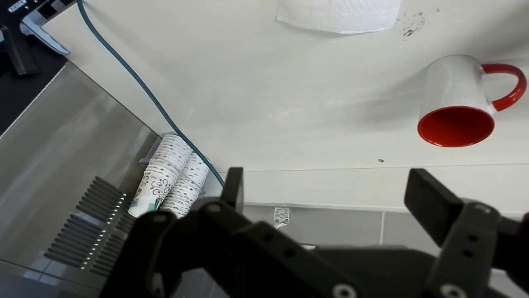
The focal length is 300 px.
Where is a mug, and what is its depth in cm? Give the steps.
Position in the image: (456, 122)
Opposite edges: (465, 145), (479, 62)
Size in the image = sqrt((479 - 465)^2 + (145 - 62)^2) = 84 px
True size: about 11.7 cm
Distance = focal length * true size / size in the image = 300 * 11.7 / 84 = 41.8 cm
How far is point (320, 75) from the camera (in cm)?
53.9
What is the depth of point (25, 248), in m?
0.618
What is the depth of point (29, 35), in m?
0.644
